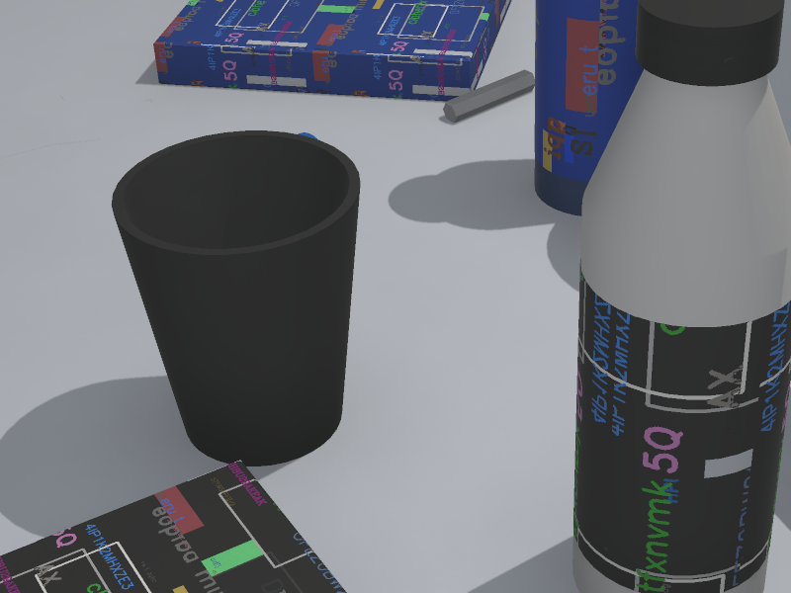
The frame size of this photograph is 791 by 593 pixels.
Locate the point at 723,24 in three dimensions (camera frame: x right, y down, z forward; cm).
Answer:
(6.6, -5.5, 30.3)

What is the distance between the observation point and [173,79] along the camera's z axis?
2.187ft

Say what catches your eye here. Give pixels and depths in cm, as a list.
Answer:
- cup (252, 303): 40.7 cm

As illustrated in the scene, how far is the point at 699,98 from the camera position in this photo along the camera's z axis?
313 mm

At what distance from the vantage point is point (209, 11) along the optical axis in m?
0.684

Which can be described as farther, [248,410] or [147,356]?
[147,356]

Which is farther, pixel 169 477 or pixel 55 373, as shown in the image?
pixel 55 373

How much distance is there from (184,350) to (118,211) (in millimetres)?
43

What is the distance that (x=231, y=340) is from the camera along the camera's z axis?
1.363ft

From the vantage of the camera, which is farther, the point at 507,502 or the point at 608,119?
the point at 608,119

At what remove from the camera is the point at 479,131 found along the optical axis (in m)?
0.619

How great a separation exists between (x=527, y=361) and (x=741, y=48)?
19.7 centimetres

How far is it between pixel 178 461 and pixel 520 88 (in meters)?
0.260

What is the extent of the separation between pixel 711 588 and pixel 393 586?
0.085 meters

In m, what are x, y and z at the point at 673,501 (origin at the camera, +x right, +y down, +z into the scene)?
(0.066, 0.049, 0.359)

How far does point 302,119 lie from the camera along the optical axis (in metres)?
0.636

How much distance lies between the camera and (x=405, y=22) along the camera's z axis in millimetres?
664

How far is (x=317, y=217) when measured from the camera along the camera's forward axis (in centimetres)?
45.3
